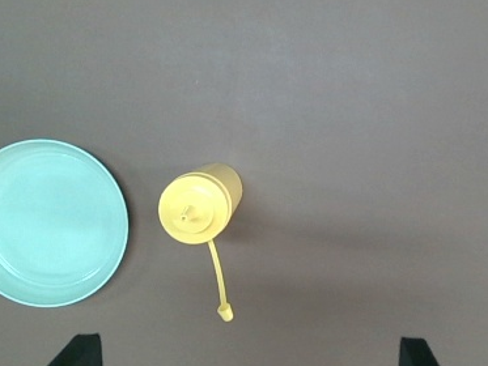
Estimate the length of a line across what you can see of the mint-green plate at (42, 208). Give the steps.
True size ≈ 19.7 cm
Edge pixels: (43, 140), (43, 306)
Apparent size = 306 − 140 = 166 px
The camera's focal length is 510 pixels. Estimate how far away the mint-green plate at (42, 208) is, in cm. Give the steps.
Distance from the camera = focal length × true size / apparent size = 510 × 19.7 / 166 = 60.5 cm
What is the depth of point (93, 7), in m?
0.60
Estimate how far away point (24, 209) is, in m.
0.60
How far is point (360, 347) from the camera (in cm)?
62.4
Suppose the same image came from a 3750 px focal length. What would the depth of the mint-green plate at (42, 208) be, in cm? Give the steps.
Distance from the camera = focal length × true size / apparent size = 3750 × 19.7 / 166 = 445.0 cm
